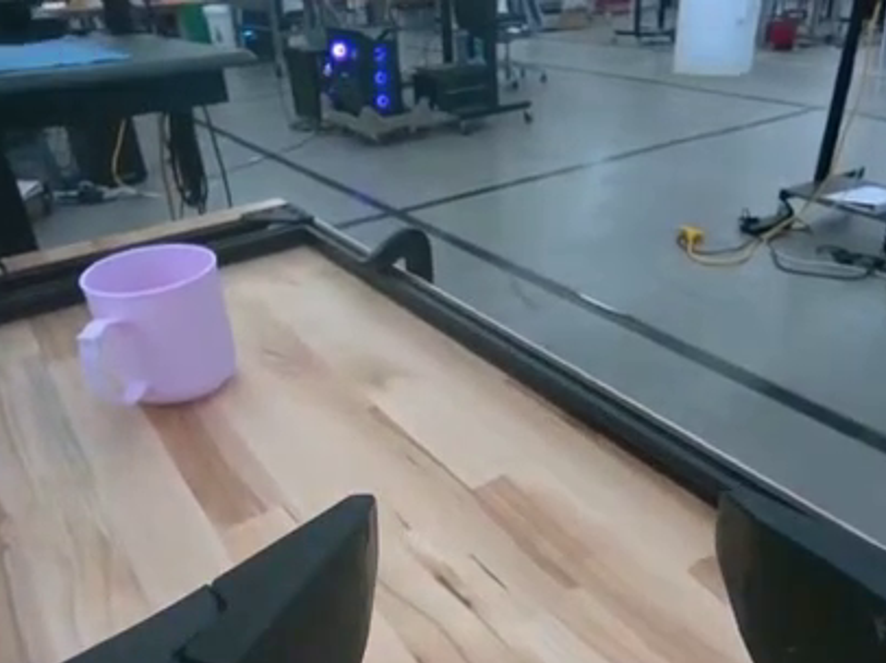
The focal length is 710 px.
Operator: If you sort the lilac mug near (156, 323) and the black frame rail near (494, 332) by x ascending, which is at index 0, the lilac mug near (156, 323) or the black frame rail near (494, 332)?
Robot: the lilac mug
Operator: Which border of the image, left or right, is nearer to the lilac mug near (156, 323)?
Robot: left
